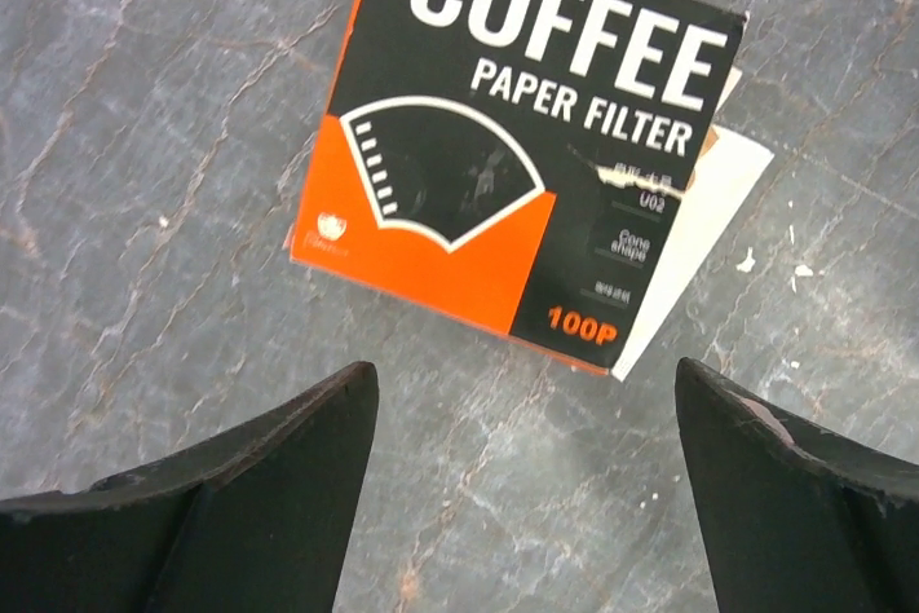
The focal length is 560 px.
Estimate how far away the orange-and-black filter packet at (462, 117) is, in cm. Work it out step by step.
Physical size ≈ 12.9 cm
Opposite edges: (337, 72), (682, 198)
Size in the image = √((682 − 337)² + (198 − 72)²) = 367 px
Depth = focal length × physical size / size in the image = 560 × 12.9 / 367 = 19.7 cm
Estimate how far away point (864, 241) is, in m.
0.243
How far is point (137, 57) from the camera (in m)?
0.260
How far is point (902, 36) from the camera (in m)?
0.230
